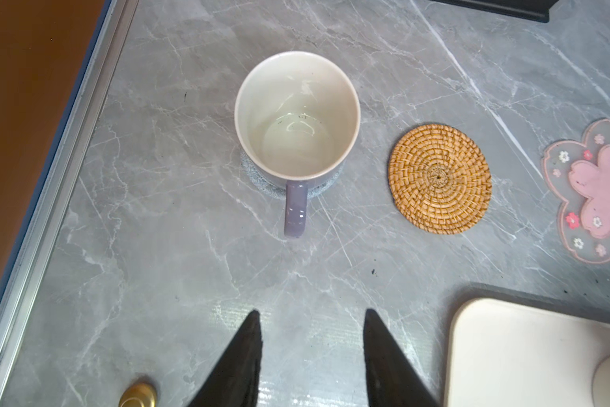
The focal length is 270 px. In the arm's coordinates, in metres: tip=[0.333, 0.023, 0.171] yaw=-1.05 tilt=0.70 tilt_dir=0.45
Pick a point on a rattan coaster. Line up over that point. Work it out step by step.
Rattan coaster: at (439, 174)
Spot straight below the gripper: (300, 273)
Error right in the image: about 0.142 m
Error up in the image: about 0.088 m
Image right, in the arm's axes = (cos(yaw), sin(yaw)) = (cos(-1.05), sin(-1.05)) = (0.498, -0.867)
Image up, in the arm's axes = (-sin(yaw), cos(yaw)) = (0.867, 0.498)
Move = error right * image right + error up * image up = 0.142 * (0.498, -0.867) + 0.088 * (0.867, 0.498) = (0.147, -0.079) m
Target = tip + move = (0.333, 0.023) + (0.147, -0.079) = (0.480, -0.056) m
Length of the move = sqrt(0.147^2 + (-0.079)^2) = 0.167 m
Lined up already (within 0.02 m)? 0.167 >= 0.02, so no
